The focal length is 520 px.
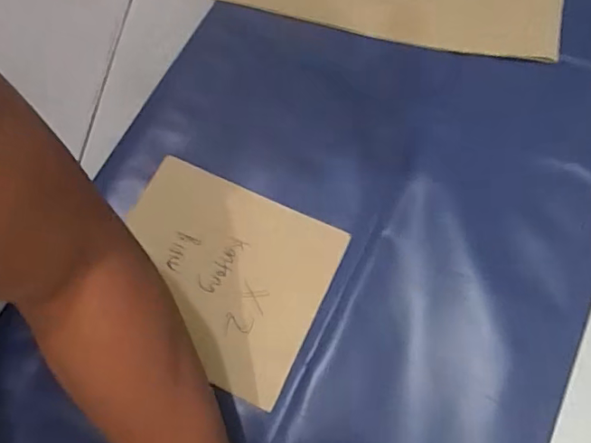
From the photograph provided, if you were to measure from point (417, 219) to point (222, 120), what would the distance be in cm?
21.4

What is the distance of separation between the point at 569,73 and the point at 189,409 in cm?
46.5

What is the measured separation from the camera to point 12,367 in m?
0.449

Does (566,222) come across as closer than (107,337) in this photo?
No

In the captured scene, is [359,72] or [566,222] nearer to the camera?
[566,222]

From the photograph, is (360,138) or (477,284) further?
(360,138)

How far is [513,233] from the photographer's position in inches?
18.23

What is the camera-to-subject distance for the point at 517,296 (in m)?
0.448

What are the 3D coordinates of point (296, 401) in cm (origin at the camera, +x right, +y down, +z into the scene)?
(0.1, 14.8, 42.5)

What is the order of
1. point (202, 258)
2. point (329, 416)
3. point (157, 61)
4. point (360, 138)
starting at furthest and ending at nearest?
point (157, 61) → point (360, 138) → point (202, 258) → point (329, 416)

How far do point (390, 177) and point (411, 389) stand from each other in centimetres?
19.3

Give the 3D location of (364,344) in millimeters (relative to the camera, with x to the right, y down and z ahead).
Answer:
(59, 105, 439)

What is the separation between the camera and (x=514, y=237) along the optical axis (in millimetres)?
462

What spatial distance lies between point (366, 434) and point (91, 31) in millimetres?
524

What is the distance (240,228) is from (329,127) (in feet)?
0.455

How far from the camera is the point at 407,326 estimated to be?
0.442 metres

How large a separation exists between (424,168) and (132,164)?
0.279 m

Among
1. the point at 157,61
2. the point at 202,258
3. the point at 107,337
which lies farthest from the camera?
the point at 157,61

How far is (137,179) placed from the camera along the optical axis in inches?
19.23

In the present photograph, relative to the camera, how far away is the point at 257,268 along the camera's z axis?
0.466 meters

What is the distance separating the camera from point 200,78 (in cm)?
52.8

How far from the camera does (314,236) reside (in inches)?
18.68

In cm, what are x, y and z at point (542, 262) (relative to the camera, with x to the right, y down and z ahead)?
(21.6, 3.6, 45.2)
